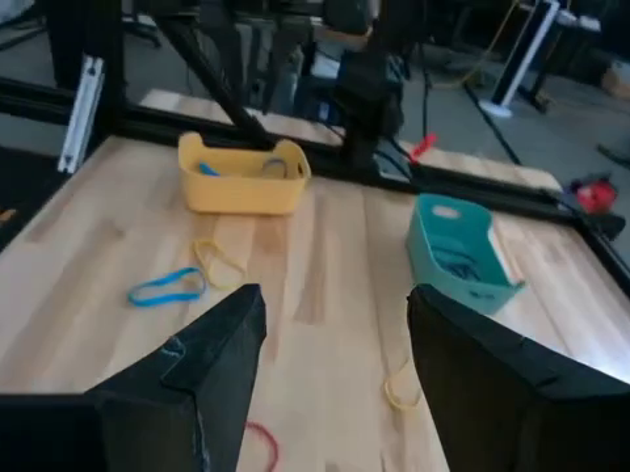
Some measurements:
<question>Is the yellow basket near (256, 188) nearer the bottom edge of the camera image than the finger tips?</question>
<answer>no</answer>
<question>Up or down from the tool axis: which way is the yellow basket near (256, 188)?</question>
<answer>down</answer>
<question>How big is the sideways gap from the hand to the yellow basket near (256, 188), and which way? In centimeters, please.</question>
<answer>6.4 centimeters left</answer>
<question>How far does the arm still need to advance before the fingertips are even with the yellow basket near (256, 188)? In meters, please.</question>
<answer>0.390 meters</answer>
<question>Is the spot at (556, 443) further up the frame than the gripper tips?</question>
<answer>no</answer>
